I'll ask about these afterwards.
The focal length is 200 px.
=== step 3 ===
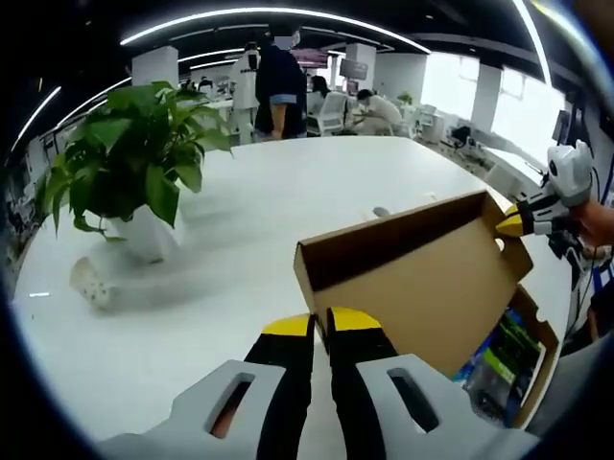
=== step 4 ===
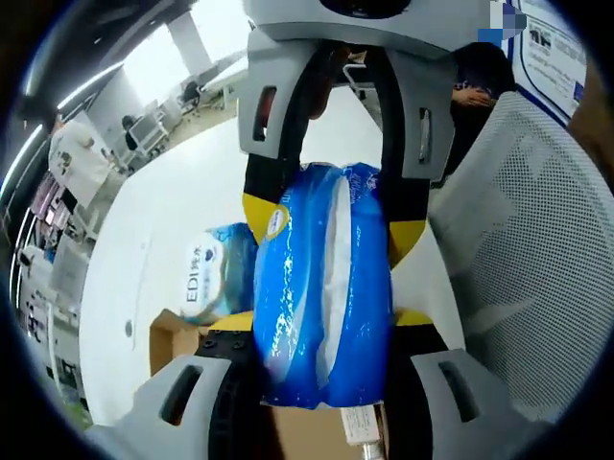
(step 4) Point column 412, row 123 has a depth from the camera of 72 mm.
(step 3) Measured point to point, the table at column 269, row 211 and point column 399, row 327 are 359 mm apart.
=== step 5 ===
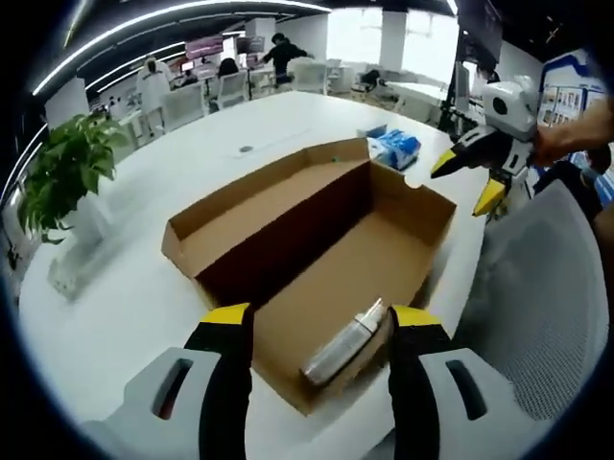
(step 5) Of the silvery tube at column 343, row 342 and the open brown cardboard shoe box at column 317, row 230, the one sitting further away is the open brown cardboard shoe box.
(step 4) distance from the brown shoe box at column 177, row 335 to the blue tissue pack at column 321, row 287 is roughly 271 mm
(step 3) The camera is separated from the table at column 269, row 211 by 435 mm.
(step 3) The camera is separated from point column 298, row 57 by 2307 mm.
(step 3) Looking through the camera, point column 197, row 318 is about 233 mm away.
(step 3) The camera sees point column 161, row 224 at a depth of 271 mm.
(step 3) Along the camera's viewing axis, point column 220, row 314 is 244 mm out.
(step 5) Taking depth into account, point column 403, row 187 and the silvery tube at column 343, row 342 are 228 mm apart.
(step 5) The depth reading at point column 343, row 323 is 216 mm.
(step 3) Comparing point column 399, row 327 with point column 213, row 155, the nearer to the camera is point column 399, row 327.
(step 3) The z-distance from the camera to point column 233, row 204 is 447 mm.
